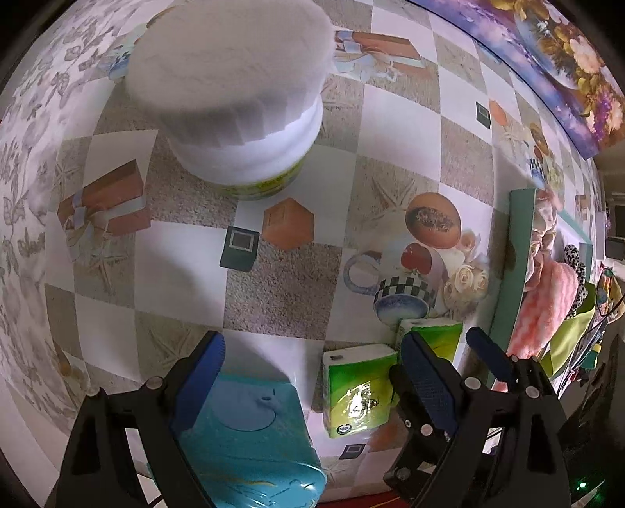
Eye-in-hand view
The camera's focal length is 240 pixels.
**Okay, how far behind the point at x=282, y=394 does the point at x=400, y=341 sit, in m? Tell me briefly.**
Roughly 0.02 metres farther from the camera.

**Okay, how far behind the point at x=392, y=137 does the point at x=497, y=324 sit, in m? Tell me briefly.**
Roughly 0.03 metres farther from the camera.

**Measure the straight-line distance from the point at x=379, y=112 to the point at x=497, y=324. I need it in m. Tell me briefly.**
Around 0.21 metres.

